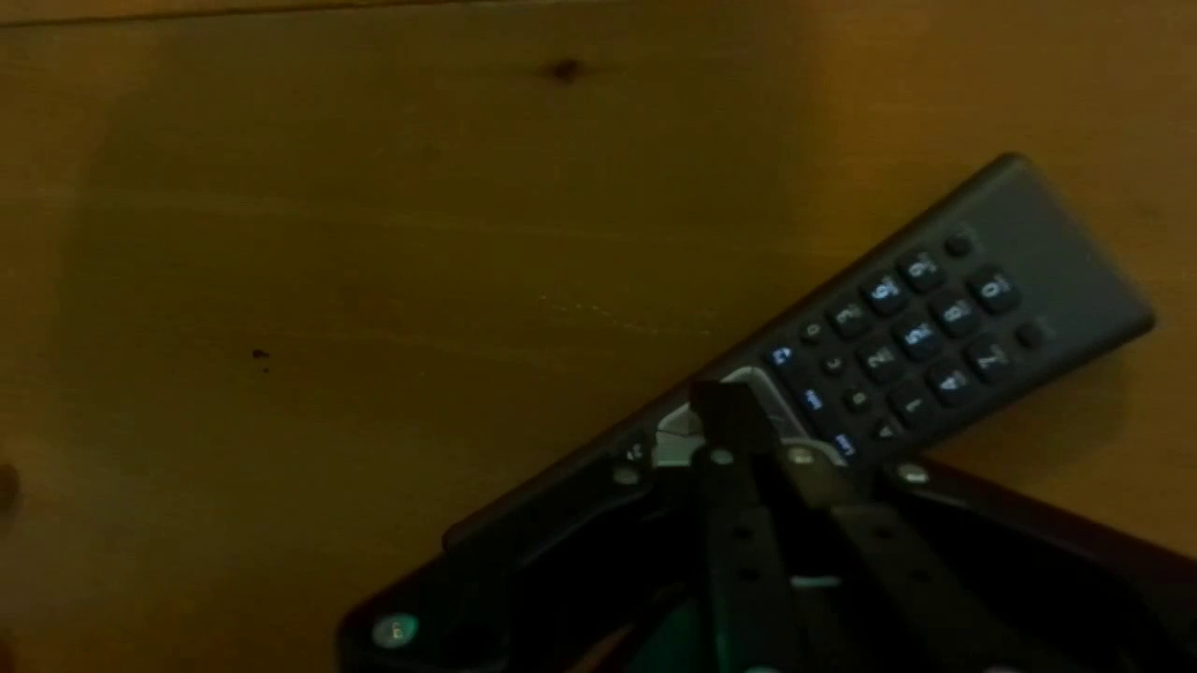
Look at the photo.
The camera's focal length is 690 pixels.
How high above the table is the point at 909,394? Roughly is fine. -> 27mm
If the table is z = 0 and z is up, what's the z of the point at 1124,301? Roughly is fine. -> 24mm
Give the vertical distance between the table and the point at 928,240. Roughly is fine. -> 25mm
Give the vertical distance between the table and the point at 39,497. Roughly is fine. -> 0mm
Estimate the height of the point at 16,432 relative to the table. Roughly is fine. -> 0mm
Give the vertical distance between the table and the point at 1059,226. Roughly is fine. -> 24mm
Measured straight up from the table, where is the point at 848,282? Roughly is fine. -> 24mm
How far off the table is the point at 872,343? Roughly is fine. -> 27mm
